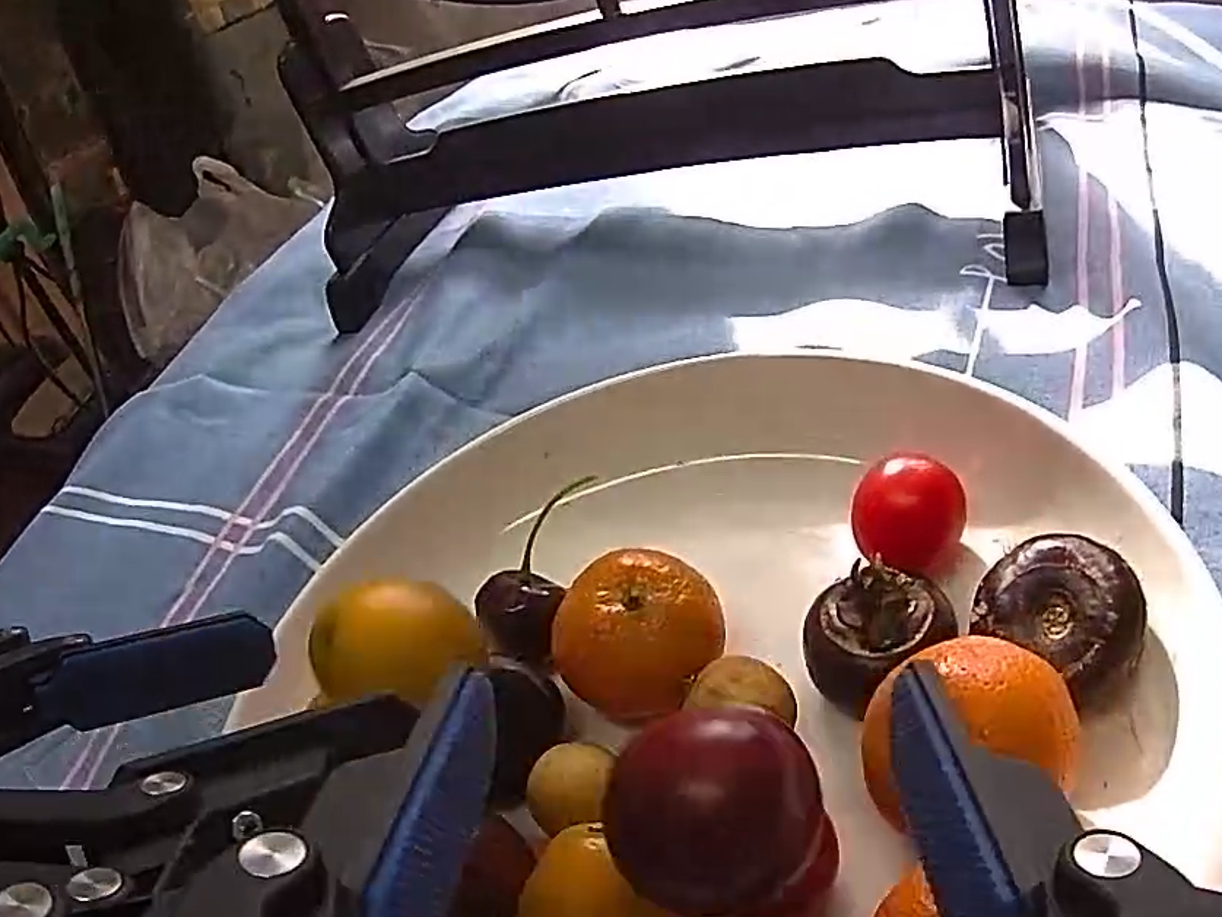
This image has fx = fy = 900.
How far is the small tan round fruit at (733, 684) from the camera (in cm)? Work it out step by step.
Physical size ≈ 2.3 cm
Edges: (696, 678), (794, 696)
Size in pixels = sqrt((794 - 696)^2 + (696 - 678)^2) = 100 px
Distance from the camera = focal length * physical size / size in pixels = 900 * 2.3 / 100 = 20.7 cm
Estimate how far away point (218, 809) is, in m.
0.107
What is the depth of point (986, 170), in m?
0.395
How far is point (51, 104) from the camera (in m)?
1.274
